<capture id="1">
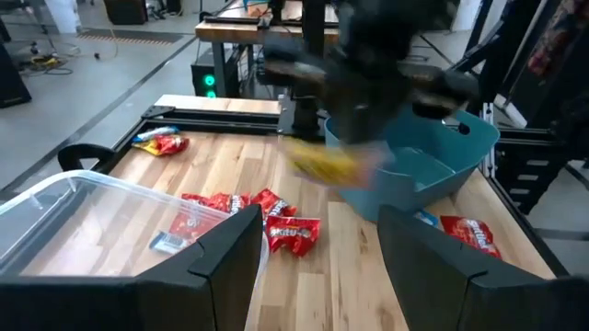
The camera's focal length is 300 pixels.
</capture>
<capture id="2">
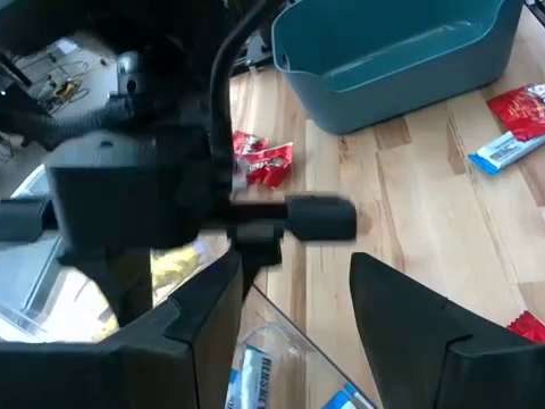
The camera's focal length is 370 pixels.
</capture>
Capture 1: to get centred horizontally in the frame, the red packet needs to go left.
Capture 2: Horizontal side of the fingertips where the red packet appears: right
